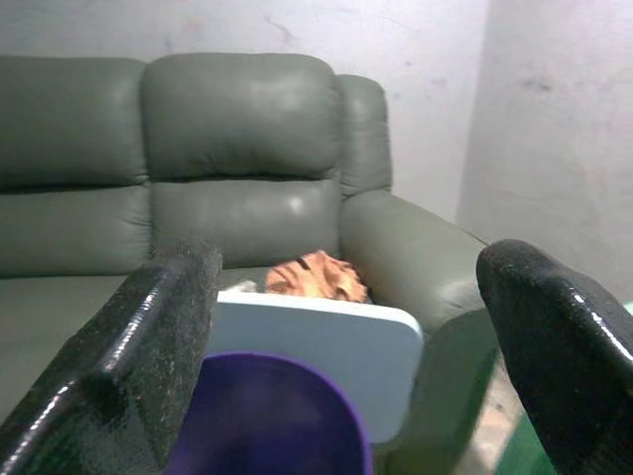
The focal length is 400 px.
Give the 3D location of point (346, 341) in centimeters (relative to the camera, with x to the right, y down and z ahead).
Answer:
(4.0, 14.0, 51.3)

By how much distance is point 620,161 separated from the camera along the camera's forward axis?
0.856 m

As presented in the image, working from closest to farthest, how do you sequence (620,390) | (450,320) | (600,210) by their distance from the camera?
1. (620,390)
2. (450,320)
3. (600,210)

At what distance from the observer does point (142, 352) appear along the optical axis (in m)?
0.061

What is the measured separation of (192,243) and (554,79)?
1.204 meters

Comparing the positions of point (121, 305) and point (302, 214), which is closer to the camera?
point (121, 305)

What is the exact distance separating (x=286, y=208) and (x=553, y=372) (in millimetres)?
1007

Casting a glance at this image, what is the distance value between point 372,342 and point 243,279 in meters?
0.520

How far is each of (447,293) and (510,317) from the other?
2.207ft

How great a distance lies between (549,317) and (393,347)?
1.509ft

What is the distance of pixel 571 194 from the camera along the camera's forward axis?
97.5cm

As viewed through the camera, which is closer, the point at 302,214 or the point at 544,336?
the point at 544,336

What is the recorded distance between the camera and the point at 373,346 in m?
0.510

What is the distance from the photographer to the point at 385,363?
514mm

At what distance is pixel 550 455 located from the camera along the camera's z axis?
0.239 ft

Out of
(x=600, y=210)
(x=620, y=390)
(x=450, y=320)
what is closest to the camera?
(x=620, y=390)

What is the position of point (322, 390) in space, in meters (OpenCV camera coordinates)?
(0.008, 0.184, 0.465)

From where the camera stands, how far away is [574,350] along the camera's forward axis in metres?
0.065

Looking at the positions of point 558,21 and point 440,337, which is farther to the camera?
point 558,21

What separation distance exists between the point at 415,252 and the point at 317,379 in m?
0.441

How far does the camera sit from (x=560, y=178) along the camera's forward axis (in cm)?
100.8

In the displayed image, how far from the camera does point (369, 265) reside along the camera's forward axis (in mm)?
903

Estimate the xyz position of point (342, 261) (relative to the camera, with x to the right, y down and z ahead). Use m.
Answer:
(0.071, 0.077, 1.052)
